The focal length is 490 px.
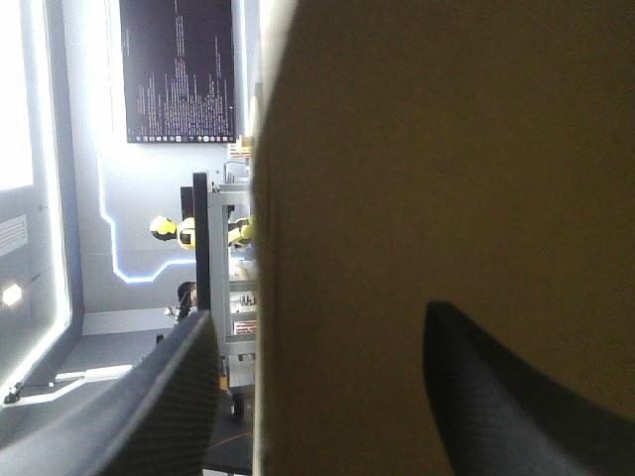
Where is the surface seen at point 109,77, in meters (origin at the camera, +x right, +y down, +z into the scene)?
(-1.585, -1.058, 3.848)

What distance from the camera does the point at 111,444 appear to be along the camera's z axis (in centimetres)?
6.6

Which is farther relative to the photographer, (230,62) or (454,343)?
(230,62)

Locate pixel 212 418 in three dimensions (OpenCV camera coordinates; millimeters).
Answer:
(-23, 47, 113)

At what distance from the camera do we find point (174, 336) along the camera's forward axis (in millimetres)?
101

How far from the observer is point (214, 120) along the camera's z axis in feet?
12.94

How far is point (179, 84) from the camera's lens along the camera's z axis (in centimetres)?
387.6

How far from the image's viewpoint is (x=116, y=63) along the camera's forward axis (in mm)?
3833

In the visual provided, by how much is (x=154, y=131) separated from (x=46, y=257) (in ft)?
4.16

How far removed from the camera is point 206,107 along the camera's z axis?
154.43 inches

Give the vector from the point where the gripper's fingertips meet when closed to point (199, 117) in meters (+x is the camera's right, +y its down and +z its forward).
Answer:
(-0.911, -0.802, 3.818)

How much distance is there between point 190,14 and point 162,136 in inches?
37.71

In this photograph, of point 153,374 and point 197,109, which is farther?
point 197,109

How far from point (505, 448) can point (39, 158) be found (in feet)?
13.67

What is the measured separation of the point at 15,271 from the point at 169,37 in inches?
80.44

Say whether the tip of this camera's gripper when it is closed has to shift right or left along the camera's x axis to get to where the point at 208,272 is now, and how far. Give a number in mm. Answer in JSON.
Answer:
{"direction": "left", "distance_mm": 362}

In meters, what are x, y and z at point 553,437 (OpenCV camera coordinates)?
(0.031, 0.029, 0.065)

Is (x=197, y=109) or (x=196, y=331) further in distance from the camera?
(x=197, y=109)

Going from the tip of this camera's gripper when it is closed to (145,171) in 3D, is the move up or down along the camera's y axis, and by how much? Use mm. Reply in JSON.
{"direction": "up", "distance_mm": 378}

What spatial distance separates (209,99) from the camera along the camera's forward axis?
3.91 m

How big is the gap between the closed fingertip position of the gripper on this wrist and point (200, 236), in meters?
1.59

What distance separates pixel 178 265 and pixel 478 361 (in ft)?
14.00

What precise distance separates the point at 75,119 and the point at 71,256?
110.5 cm

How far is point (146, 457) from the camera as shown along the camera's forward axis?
75mm

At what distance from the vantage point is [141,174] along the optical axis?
401.3 cm
